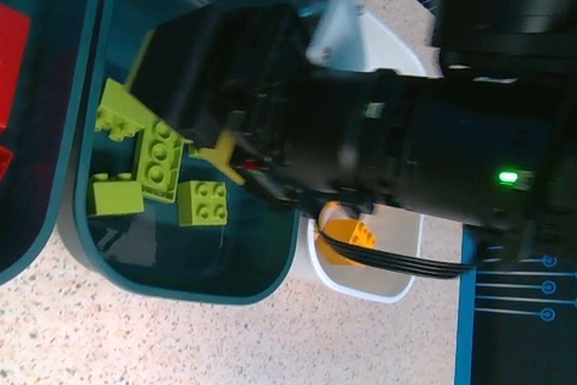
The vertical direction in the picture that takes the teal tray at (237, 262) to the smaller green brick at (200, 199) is up.
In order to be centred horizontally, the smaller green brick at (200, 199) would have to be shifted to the right.
